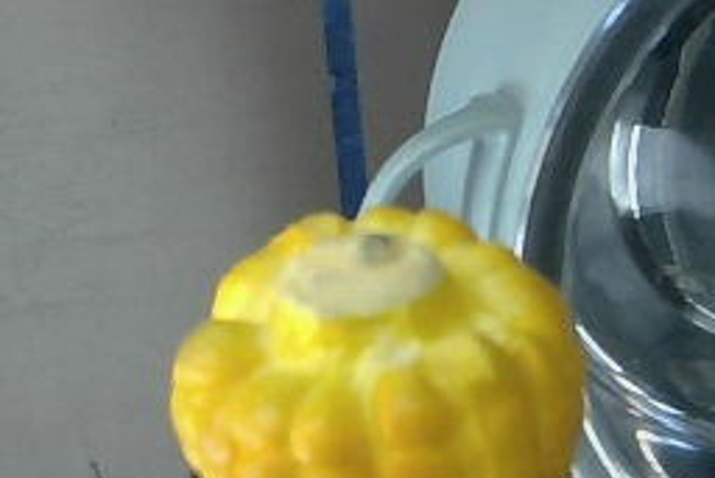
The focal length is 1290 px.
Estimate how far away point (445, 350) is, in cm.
13.0
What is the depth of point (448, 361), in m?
0.13
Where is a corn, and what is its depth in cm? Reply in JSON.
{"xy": [375, 401], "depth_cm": 12.6}
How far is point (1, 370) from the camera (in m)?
0.46
